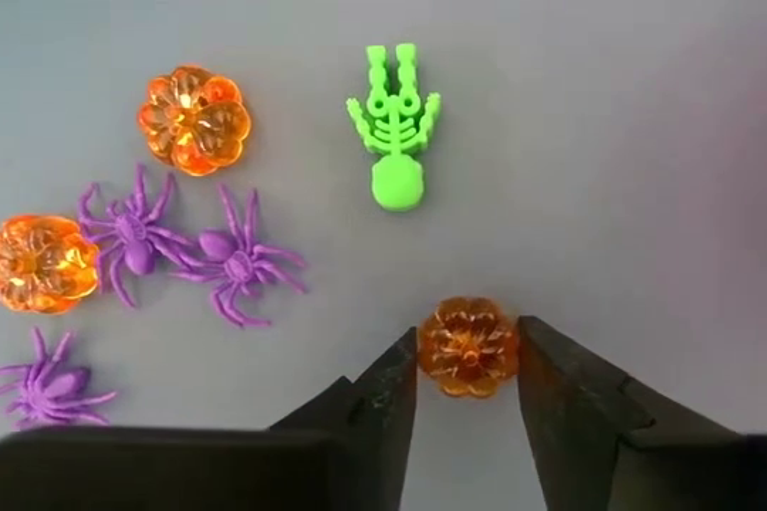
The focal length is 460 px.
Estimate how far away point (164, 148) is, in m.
0.103
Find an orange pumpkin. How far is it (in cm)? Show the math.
Position in the image: (468, 348)
Edge pixels: (468, 297), (468, 396)
Span in the image = 396 - 297 = 99 px
Physical span ≈ 2.2 cm
Distance = focal length × physical span / span in the image = 460 × 2.2 / 99 = 10.2 cm
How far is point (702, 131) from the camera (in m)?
0.104
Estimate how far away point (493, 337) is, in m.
0.100
